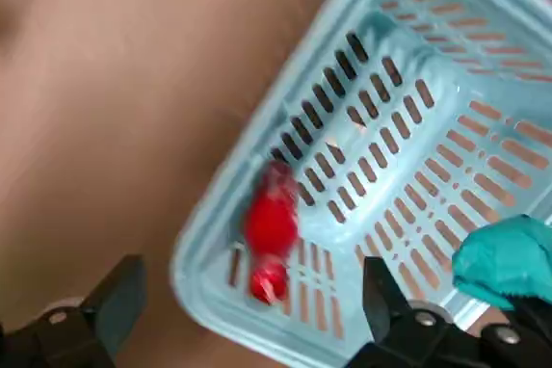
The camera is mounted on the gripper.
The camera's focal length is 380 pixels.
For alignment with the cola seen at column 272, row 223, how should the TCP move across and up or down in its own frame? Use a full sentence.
To line the gripper up with the cola seen at column 272, row 223 in its own frame, it should move 0.2cm right and 4.2cm down.
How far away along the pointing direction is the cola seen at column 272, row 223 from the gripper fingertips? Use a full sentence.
Ignoring sideways offset, the cola seen at column 272, row 223 is ahead of the fingertips along the gripper's axis by 16.5cm.
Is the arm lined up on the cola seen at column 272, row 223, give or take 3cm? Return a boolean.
false
